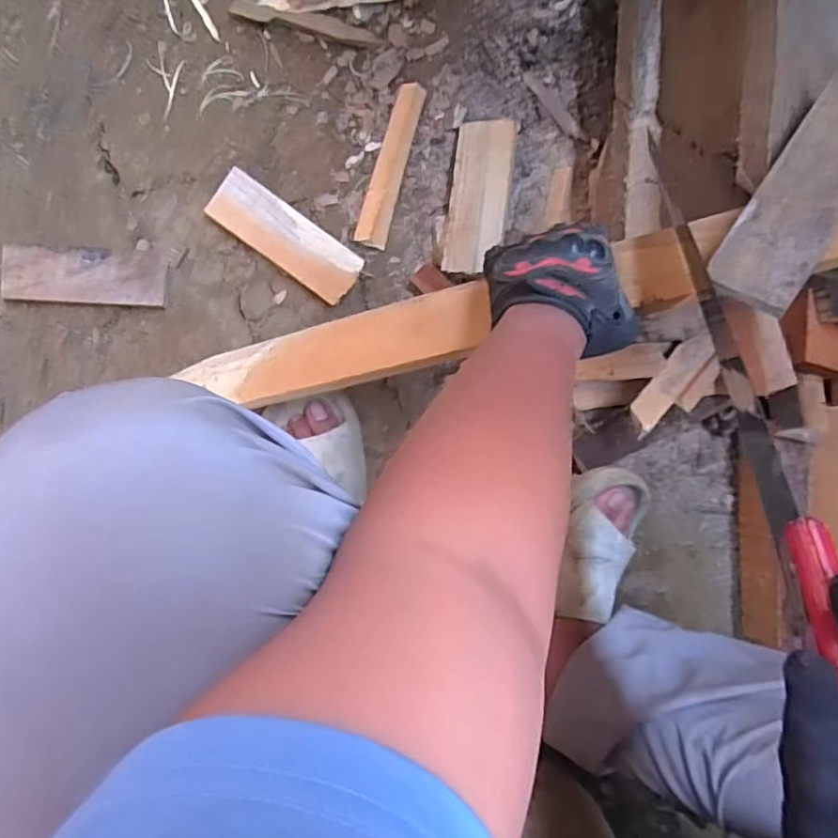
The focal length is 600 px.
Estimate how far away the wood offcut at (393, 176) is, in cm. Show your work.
Opposite edges: (412, 82), (367, 247)
True size: about 18.8 cm
Apparent size = sqrt((412 - 367)^2 + (247 - 82)^2) = 171 px
Distance = focal length * true size / apparent size = 600 * 18.8 / 171 = 66.0 cm
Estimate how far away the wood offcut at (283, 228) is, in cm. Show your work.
Opposite edges: (217, 188), (353, 287)
True size: about 18.4 cm
Apparent size = sqrt((353 - 217)^2 + (287 - 188)^2) = 168 px
Distance = focal length * true size / apparent size = 600 * 18.4 / 168 = 65.7 cm
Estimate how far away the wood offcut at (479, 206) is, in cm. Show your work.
Opposite edges: (491, 119), (468, 275)
True size: about 16.8 cm
Apparent size = sqrt((491 - 468)^2 + (275 - 119)^2) = 158 px
Distance = focal length * true size / apparent size = 600 * 16.8 / 158 = 63.8 cm
